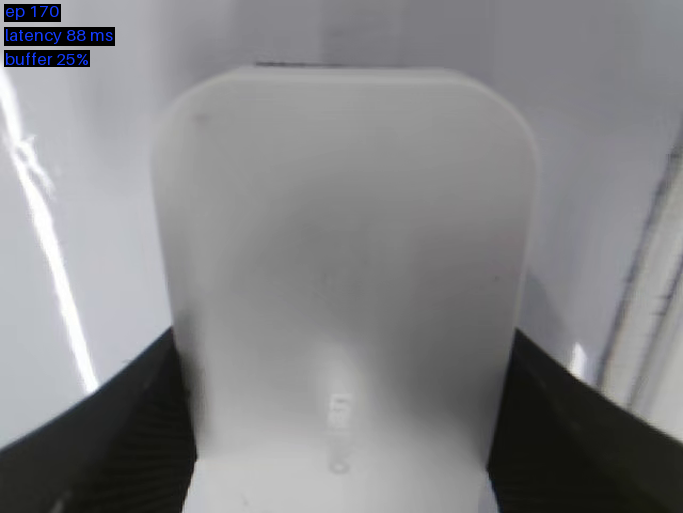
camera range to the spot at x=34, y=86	0.141 m.
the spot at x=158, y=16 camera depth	0.134 m.
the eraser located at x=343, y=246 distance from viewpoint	0.090 m.
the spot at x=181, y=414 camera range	0.097 m.
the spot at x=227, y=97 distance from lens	0.081 m.
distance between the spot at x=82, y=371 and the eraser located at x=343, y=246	0.138 m.
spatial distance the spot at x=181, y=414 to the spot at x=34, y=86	0.100 m.
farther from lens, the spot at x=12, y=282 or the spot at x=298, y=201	The spot at x=12, y=282.
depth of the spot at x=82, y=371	0.184 m.
